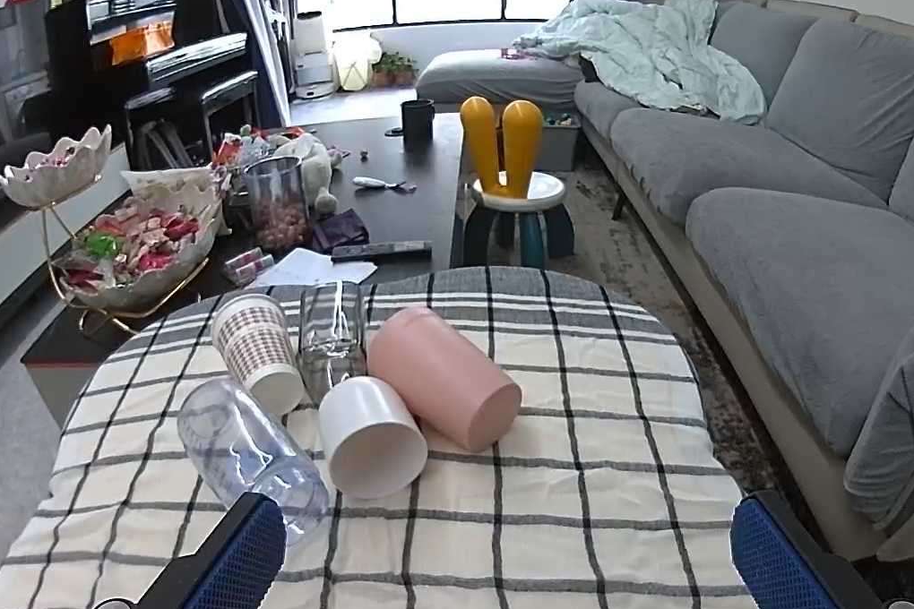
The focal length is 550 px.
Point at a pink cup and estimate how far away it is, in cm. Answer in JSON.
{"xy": [446, 381], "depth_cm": 37.7}
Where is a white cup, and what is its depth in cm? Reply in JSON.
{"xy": [376, 450], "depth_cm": 34.4}
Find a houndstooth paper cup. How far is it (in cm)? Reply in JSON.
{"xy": [247, 329], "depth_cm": 41.9}
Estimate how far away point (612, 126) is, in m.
1.695
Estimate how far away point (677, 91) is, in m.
1.767
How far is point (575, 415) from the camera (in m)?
0.429
